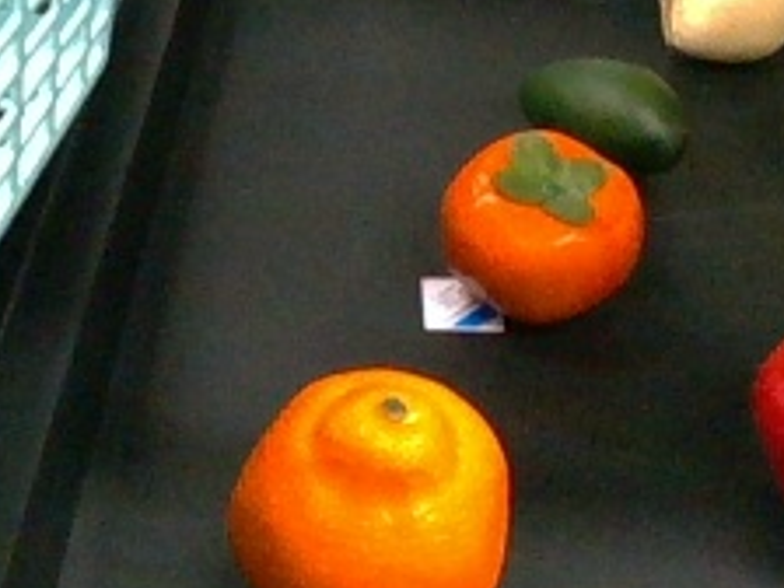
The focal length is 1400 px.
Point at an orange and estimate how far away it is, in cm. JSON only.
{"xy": [372, 491], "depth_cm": 44.8}
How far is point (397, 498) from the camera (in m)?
0.45
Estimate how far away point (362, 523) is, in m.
0.45
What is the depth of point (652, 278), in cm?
65.6
